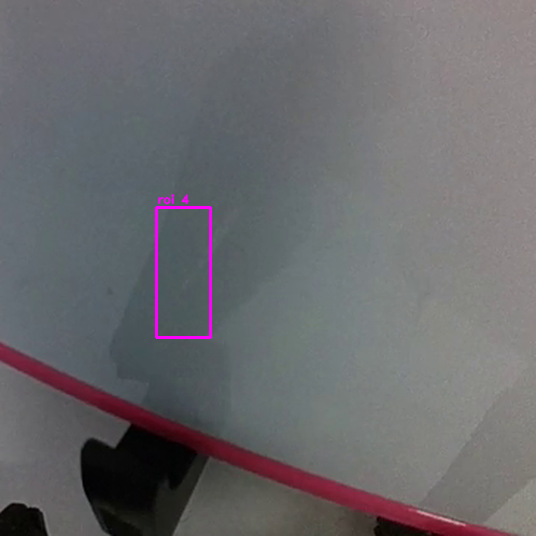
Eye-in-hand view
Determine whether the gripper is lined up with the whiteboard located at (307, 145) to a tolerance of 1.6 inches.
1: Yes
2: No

2

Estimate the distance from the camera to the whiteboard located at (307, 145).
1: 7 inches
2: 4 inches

2

